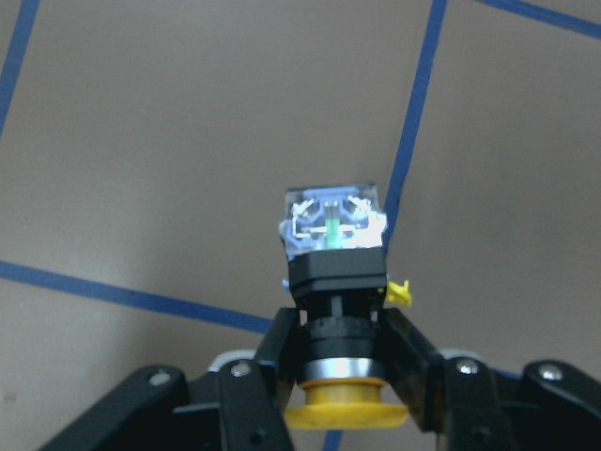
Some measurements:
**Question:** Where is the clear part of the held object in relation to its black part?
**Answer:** The clear part is next to the black part, farther up in the photo.

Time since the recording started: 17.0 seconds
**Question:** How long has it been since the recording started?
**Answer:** 17.0 seconds

**Question:** How far away from the viewer does the surface at (423, 64) sit in mm?
**Answer:** 276 mm

**Question:** Let me check the distance from the surface at (423, 64) to the surface at (364, 46). Measure in mm.
**Answer:** 38 mm

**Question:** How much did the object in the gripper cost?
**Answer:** Can't tell from the photo.

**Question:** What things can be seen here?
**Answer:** A black gripper, an object with clear, black and yellow parts, and a surface with blue lines.

